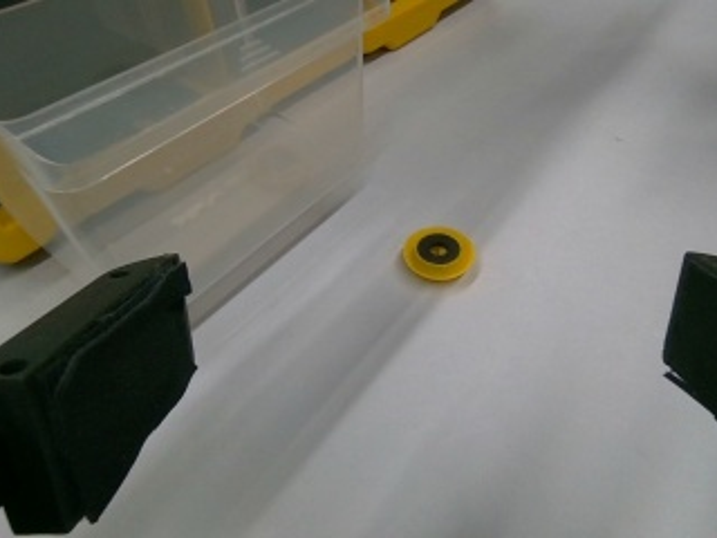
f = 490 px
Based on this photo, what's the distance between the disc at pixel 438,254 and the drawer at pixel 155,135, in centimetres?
I get 11.8 cm.
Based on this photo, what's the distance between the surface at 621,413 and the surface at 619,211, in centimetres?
I get 10.5 cm.
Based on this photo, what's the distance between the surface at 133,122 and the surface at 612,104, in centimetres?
I get 27.4 cm.
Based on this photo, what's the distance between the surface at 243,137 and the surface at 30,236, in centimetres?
I get 11.4 cm.
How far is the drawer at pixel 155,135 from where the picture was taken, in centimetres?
The drawer at pixel 155,135 sits about 11.8 cm away.
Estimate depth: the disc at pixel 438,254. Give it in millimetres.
The depth is 201 mm.
